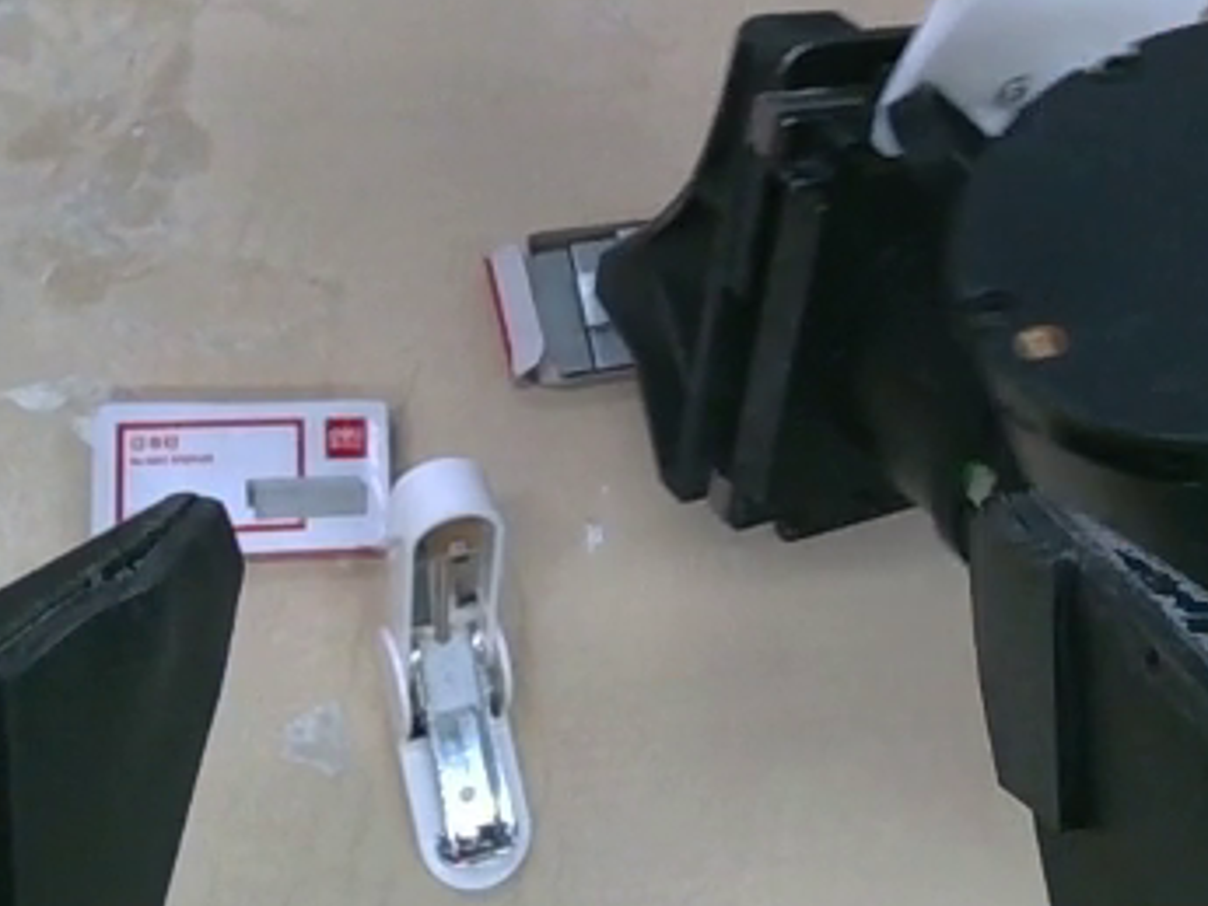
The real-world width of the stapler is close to 2.9 cm.
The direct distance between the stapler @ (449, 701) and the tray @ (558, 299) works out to 10.7 cm.
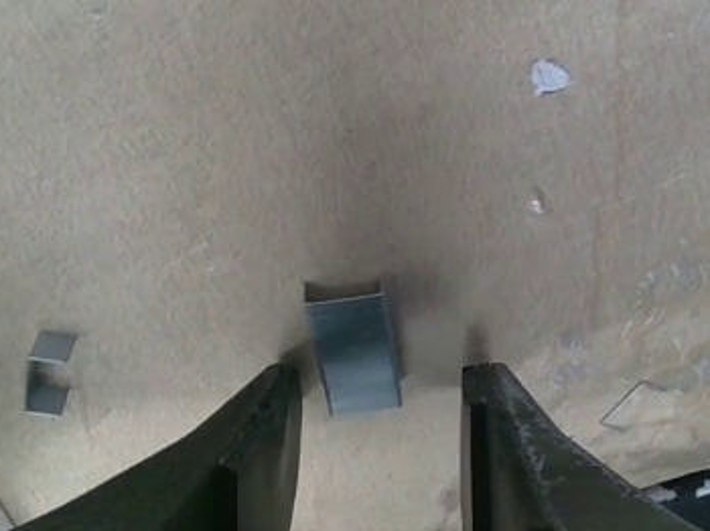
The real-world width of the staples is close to 1.5 cm.
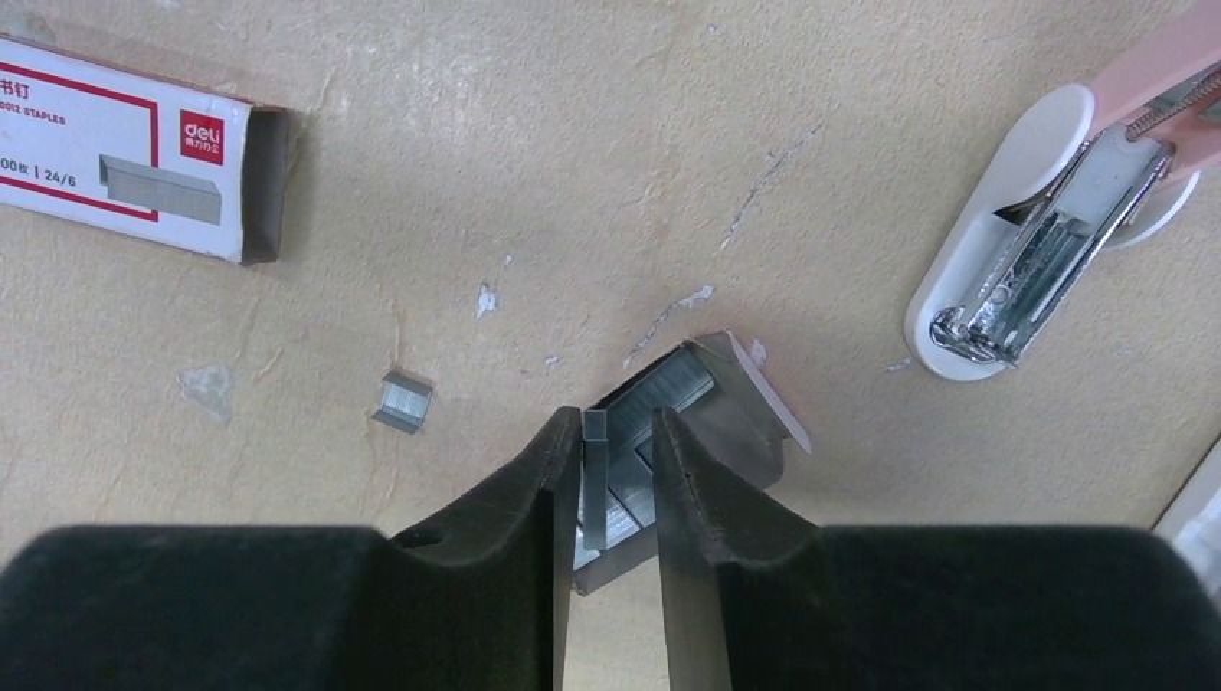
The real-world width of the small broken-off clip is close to 1.3 cm.
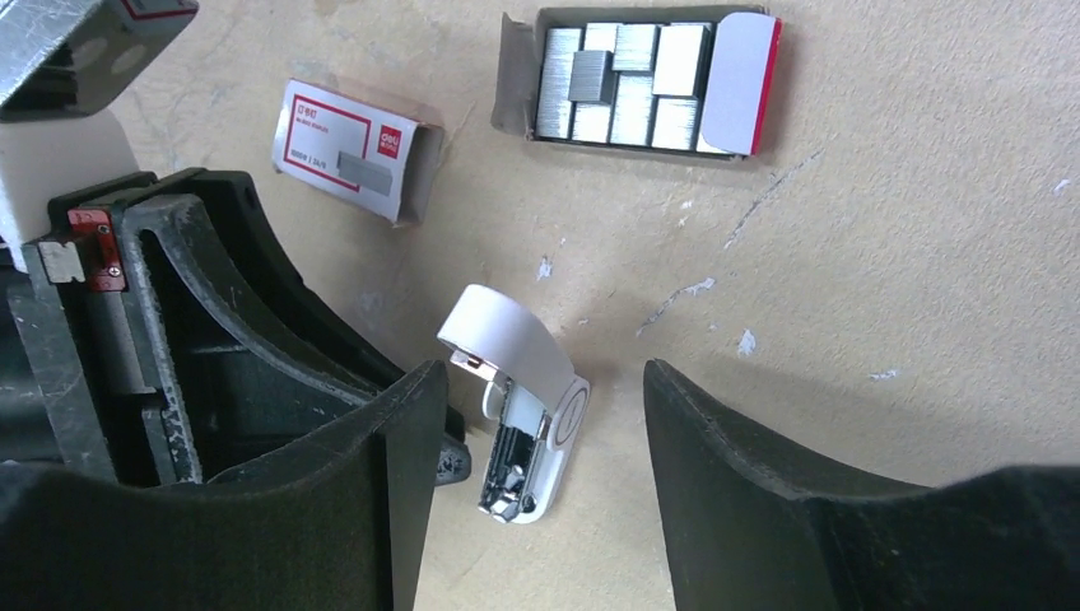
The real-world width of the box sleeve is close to 3.7 cm.
